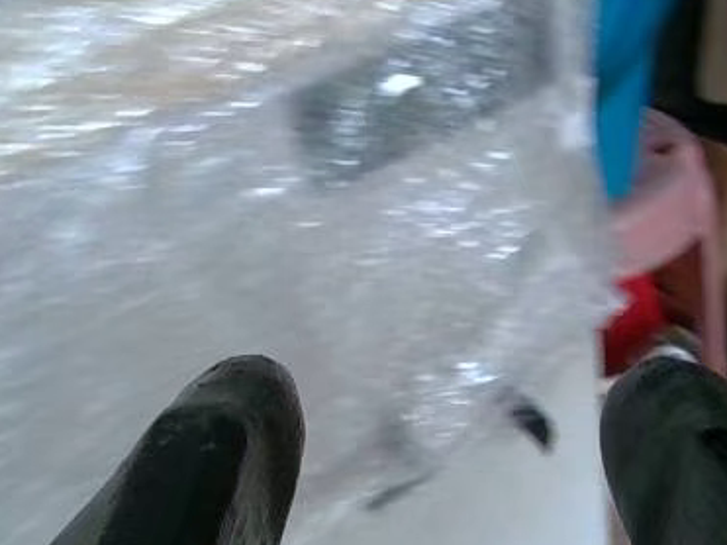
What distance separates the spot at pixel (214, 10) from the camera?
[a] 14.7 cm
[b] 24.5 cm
b
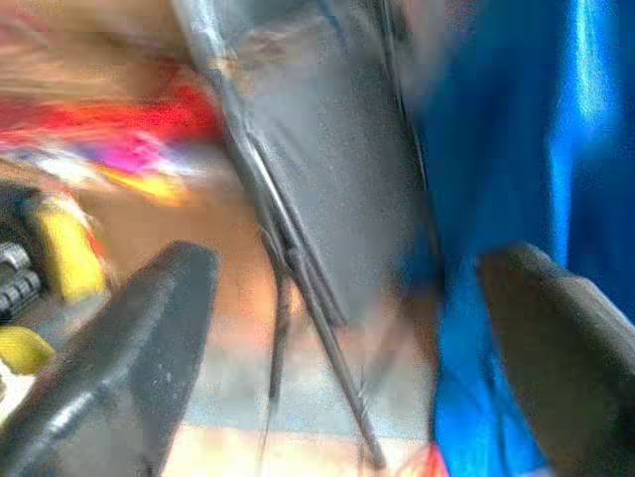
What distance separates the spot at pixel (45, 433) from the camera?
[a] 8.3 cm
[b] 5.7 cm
b
